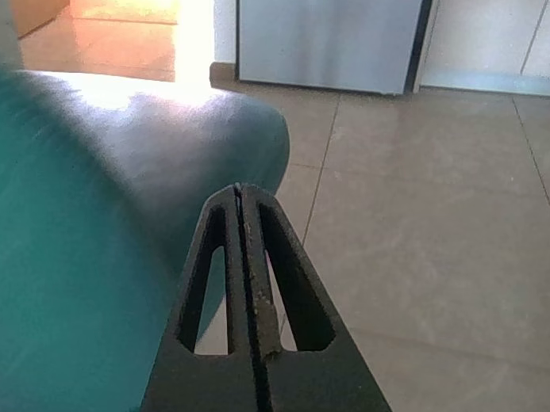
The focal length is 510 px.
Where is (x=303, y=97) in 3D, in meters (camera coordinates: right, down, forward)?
(0.101, -0.404, 1.949)

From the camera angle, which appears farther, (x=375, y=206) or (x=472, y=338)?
(x=375, y=206)

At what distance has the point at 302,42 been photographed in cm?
187.8

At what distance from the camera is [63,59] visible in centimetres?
218.4

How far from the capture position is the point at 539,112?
6.111 feet

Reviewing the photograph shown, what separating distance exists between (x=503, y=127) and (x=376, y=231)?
742 mm

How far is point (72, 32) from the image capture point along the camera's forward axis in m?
2.47

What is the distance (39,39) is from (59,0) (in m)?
0.35

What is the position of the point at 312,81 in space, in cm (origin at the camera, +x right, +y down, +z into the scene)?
(13.4, -46.7, 196.1)

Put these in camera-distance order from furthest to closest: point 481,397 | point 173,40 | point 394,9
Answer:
1. point 173,40
2. point 394,9
3. point 481,397

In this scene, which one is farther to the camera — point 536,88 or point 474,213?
point 536,88

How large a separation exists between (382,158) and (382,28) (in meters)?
0.49

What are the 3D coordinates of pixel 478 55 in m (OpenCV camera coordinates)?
(0.695, -0.523, 1.891)

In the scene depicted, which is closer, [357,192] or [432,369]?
[432,369]

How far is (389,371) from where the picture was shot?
1000mm

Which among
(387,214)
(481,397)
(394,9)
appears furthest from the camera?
(394,9)

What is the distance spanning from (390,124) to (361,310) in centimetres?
86.1

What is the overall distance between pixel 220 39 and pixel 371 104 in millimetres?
625

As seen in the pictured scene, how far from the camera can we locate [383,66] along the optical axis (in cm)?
188.0

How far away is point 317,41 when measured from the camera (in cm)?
186.4

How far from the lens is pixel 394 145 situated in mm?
1692

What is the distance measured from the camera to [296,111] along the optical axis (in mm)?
1846

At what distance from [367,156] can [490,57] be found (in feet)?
2.08
